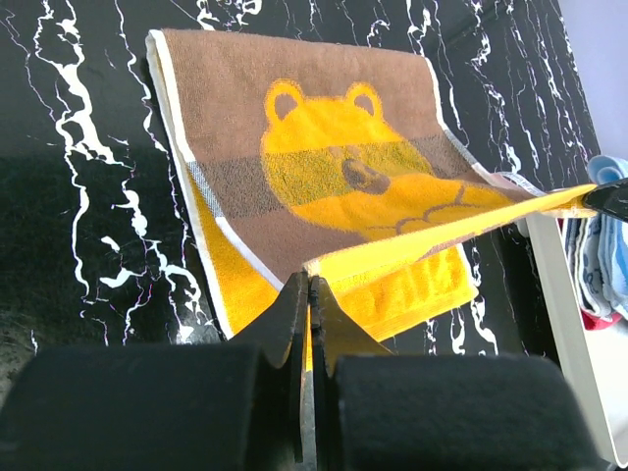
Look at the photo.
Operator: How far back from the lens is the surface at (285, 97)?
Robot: Approximately 28.6cm.
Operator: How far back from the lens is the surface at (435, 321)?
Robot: Approximately 34.6cm.
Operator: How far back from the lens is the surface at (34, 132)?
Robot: Approximately 20.8cm.
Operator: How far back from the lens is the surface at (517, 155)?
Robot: Approximately 46.8cm.
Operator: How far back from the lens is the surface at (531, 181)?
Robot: Approximately 47.5cm.
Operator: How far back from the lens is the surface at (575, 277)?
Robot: Approximately 39.3cm.
